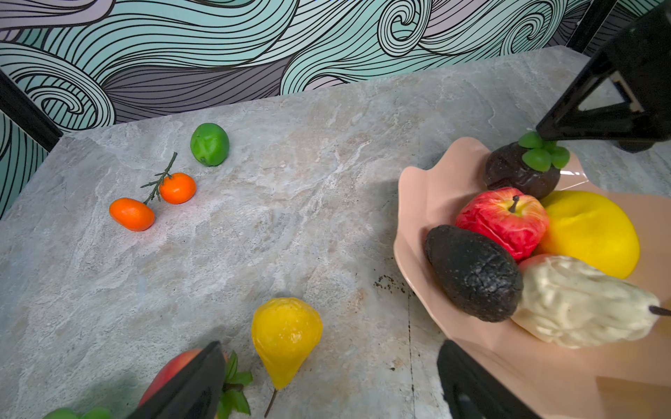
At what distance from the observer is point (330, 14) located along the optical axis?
17.63 inches

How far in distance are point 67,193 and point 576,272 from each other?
1.960 feet

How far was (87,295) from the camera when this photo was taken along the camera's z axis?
25.2cm

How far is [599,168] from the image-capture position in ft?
1.080

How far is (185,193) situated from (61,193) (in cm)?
20.8

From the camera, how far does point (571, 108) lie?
17.8 cm

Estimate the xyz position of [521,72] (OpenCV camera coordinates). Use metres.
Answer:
(0.411, -0.289, 0.507)

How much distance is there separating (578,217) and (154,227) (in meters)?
0.449

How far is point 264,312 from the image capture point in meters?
0.183

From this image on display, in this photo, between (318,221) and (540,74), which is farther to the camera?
(540,74)

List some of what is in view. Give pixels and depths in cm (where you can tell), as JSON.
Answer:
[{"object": "avocado", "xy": [472, 272], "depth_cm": 17.3}, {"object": "lemon", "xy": [592, 231], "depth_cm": 19.2}, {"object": "beige ball", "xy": [576, 304], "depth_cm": 15.5}, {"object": "pear", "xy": [287, 334], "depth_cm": 17.5}, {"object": "red fruit", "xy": [170, 370]}]

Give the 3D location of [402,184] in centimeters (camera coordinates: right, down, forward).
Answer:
(7.1, -2.9, 23.4)

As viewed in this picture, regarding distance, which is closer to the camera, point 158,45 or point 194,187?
point 194,187

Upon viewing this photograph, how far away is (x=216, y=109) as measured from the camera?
0.469m

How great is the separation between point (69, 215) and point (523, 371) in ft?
1.727

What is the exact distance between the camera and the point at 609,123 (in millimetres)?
171

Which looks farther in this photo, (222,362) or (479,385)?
(222,362)

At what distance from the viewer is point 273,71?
19.20 inches
